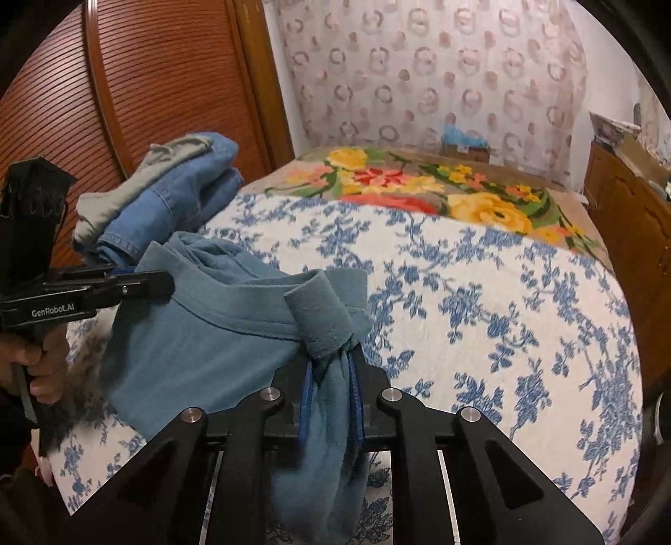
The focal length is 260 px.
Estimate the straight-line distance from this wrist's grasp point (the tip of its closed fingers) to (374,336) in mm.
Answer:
52

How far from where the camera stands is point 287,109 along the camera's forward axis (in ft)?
6.194

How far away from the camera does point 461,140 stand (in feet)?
4.528

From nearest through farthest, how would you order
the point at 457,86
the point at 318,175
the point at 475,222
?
the point at 475,222, the point at 318,175, the point at 457,86

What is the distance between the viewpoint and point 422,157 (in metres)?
1.089

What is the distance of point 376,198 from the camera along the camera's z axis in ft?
2.872

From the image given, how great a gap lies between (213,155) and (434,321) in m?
0.341

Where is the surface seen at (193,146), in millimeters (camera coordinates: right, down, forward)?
(-186, -182, 290)

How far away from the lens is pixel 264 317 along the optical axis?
138 millimetres

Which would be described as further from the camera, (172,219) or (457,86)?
(457,86)

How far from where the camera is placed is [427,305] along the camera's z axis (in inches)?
7.14

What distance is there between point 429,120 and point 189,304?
76.53 inches

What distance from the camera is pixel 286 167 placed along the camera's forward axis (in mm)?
1181

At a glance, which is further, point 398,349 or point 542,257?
point 542,257

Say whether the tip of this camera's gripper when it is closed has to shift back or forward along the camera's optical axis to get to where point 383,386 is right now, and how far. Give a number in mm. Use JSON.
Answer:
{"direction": "back", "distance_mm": 47}

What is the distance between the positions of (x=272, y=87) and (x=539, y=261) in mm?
2216

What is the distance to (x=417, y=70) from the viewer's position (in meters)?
1.268

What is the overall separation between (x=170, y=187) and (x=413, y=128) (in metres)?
1.862

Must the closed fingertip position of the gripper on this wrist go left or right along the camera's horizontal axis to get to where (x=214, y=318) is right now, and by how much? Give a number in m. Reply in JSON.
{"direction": "left", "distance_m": 0.072}

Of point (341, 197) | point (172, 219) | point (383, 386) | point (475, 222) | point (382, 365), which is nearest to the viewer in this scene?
point (383, 386)

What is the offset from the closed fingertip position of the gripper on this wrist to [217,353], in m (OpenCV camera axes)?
(-0.068, 0.009, 0.013)

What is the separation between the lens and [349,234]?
26.0cm

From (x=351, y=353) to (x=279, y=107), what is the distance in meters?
2.295

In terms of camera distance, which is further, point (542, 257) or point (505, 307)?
point (542, 257)

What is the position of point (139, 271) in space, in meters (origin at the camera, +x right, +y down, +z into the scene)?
(-0.146, -0.005, 0.161)

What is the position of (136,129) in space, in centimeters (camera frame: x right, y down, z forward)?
(-65.9, -51.0, 59.3)

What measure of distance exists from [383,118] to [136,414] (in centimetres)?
207.2
